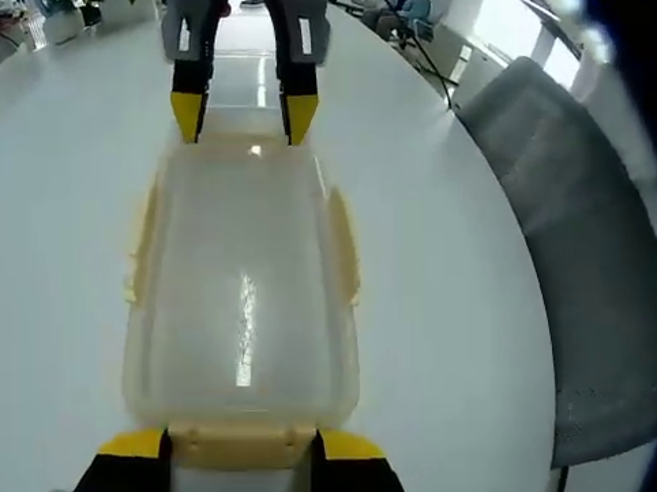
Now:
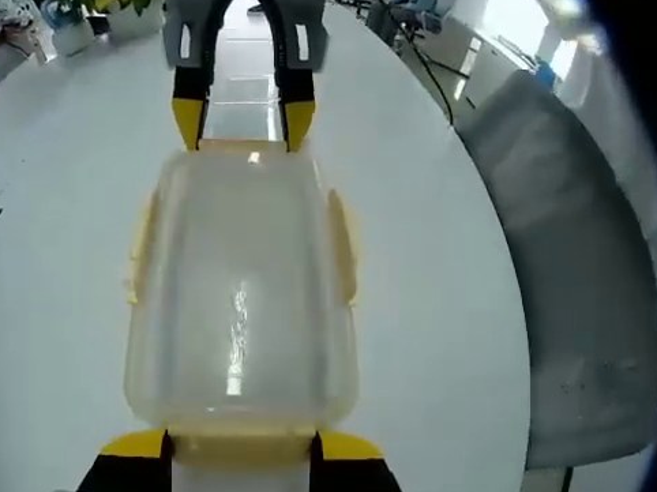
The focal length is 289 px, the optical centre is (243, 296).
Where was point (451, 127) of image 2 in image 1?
[458, 122]
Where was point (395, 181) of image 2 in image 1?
[407, 170]
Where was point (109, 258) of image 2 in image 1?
[79, 241]
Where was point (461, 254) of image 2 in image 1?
[481, 247]
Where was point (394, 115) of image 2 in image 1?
[398, 109]
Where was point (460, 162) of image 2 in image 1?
[467, 158]
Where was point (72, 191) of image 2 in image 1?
[48, 172]
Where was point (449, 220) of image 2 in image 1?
[464, 212]
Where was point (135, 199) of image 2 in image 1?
[115, 178]
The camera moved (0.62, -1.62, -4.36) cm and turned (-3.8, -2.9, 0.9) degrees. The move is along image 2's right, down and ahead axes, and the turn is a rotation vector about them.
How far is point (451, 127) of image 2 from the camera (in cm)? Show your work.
In image 1: (458, 122)
Lens distortion: too large to triangulate
Depth: about 27.8 cm
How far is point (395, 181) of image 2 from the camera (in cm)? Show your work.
In image 1: (407, 170)
Lens distortion: too large to triangulate
Depth: about 23.7 cm
